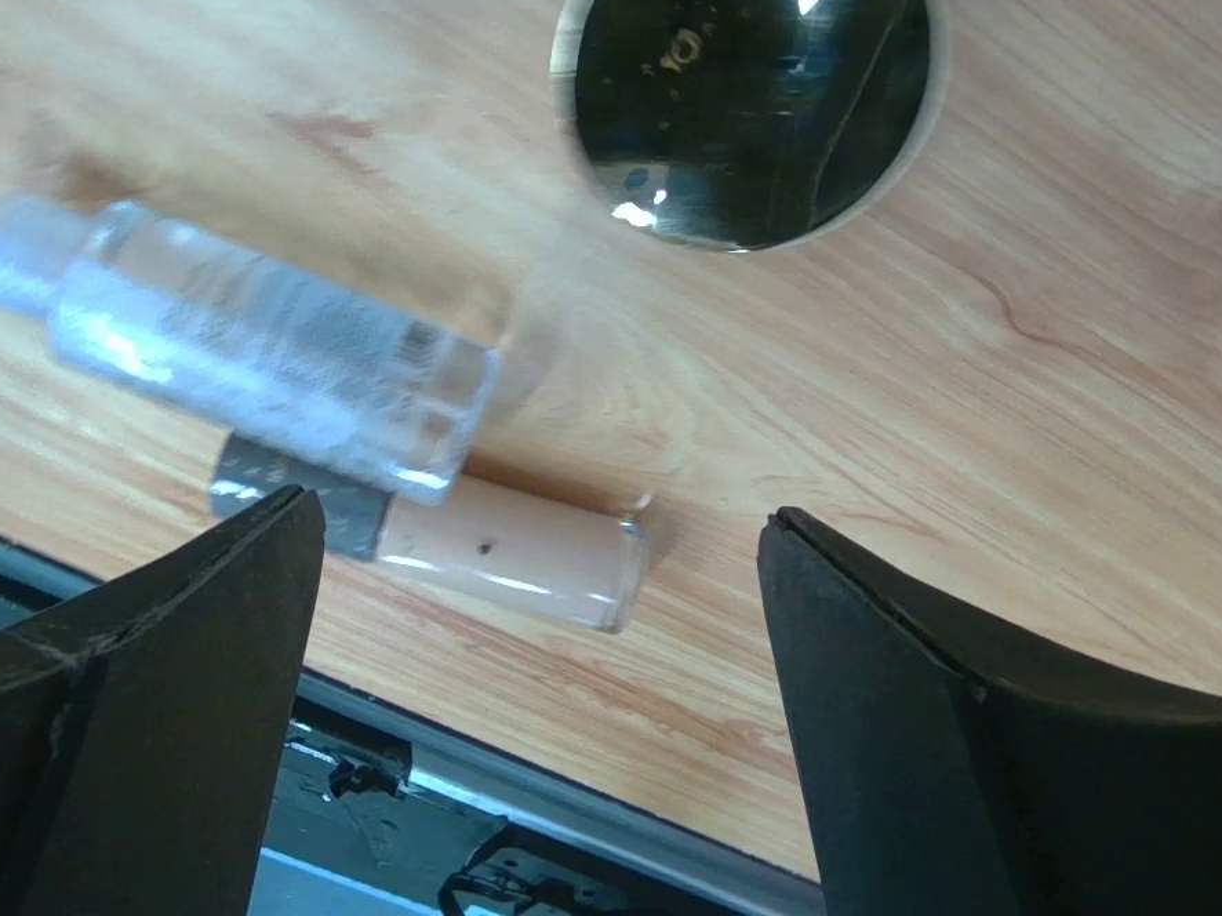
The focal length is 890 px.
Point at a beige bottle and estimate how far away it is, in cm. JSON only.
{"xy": [509, 555], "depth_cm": 23.6}
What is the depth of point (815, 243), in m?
0.196
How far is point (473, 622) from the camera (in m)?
0.302
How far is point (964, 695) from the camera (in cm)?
7.6
